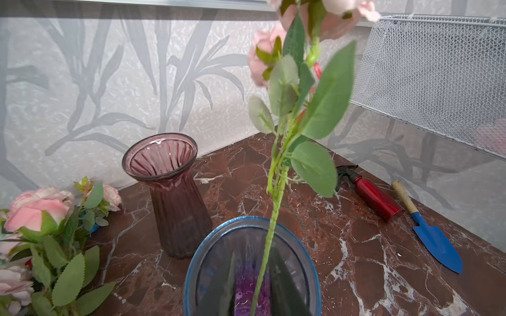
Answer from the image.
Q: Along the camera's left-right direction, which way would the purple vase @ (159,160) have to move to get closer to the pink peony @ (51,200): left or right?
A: left
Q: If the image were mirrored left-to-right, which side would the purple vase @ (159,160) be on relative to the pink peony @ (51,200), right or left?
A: left
